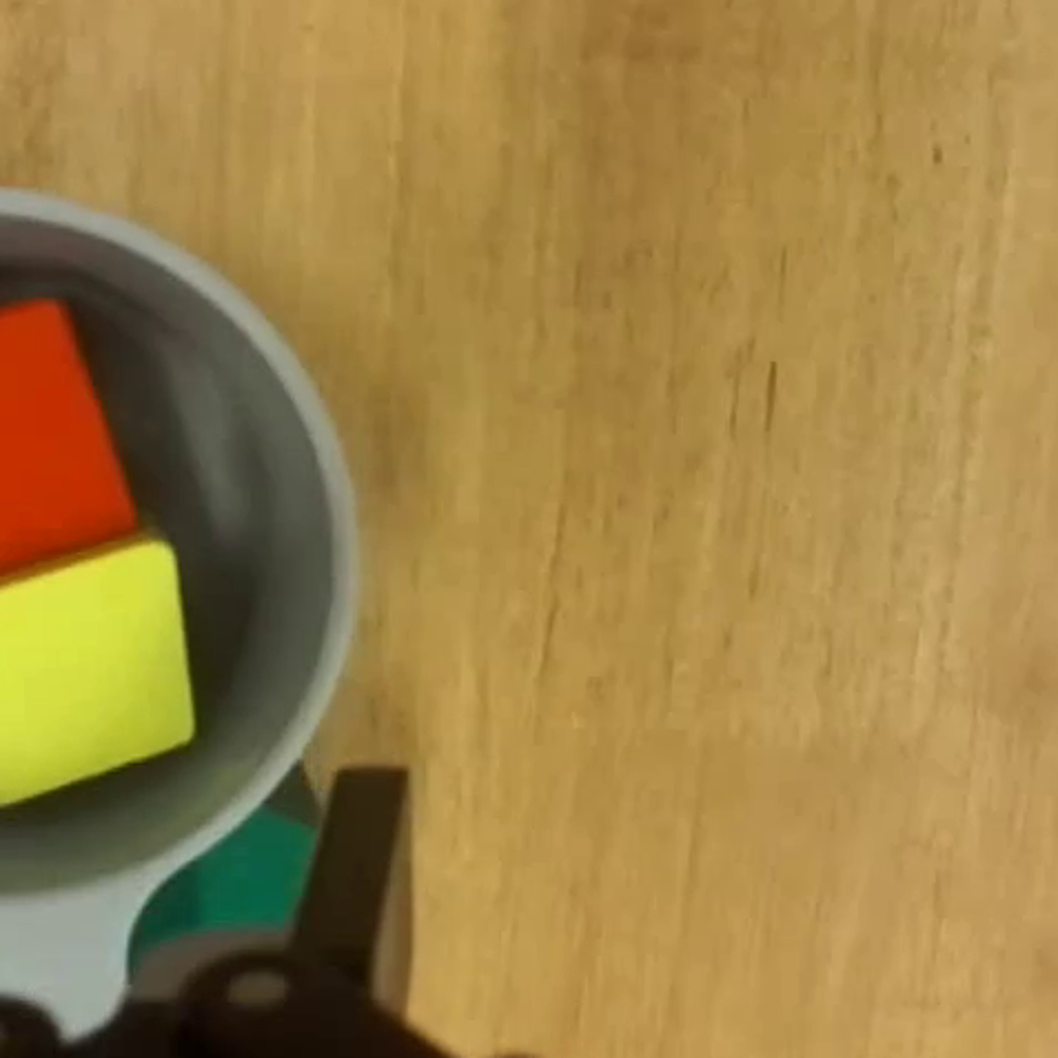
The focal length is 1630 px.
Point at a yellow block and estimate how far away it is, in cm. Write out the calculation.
Position in the image: (74, 637)
Edges: (43, 569), (107, 769)
Apparent size = √((107 − 43)² + (769 − 569)²) = 210 px
True size ≈ 2.8 cm
Depth = focal length × true size / apparent size = 1630 × 2.8 / 210 = 21.7 cm
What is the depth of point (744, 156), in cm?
26.3
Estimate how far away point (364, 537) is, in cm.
26.1
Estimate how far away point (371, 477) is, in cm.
26.0
